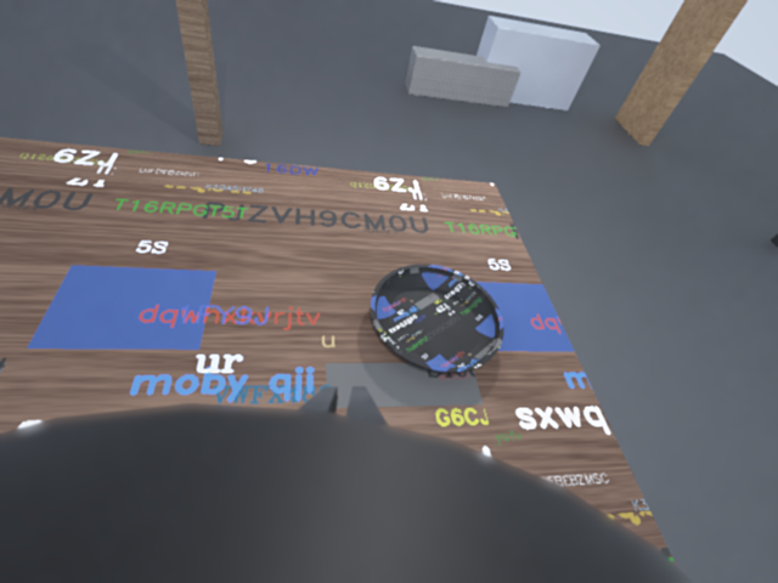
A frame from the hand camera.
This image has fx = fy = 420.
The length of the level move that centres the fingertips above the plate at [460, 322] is 23.2 centimeters.
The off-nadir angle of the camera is 43 deg.
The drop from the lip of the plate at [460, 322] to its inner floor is 1.5 centimeters.
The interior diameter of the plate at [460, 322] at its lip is 13.0 centimeters.
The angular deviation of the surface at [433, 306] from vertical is 90 deg.
